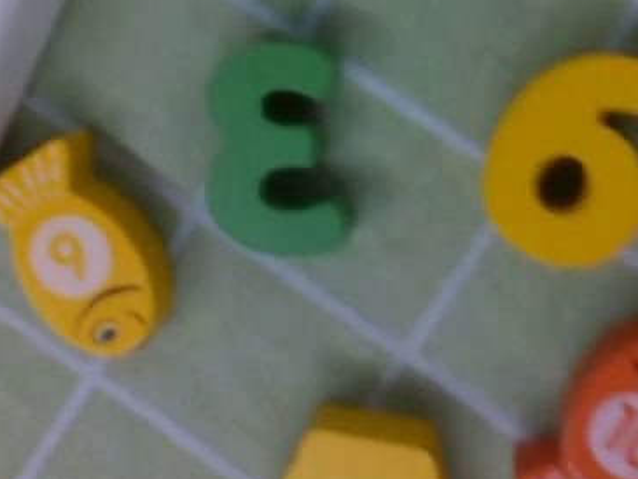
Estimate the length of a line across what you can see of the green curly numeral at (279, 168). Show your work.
Actual size ~ 4.0 cm
Edge pixels: (279, 41), (279, 256)
Size in the image = 256 - 41 = 215 px
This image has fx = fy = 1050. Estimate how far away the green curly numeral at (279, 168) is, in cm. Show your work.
Distance from the camera = focal length * actual size / size in the image = 1050 * 4.0 / 215 = 19.5 cm
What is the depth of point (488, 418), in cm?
20.3
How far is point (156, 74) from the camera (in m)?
0.203
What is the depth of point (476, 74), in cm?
19.5
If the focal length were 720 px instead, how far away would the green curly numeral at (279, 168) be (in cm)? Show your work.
Distance from the camera = focal length * actual size / size in the image = 720 * 4.0 / 215 = 13.4 cm
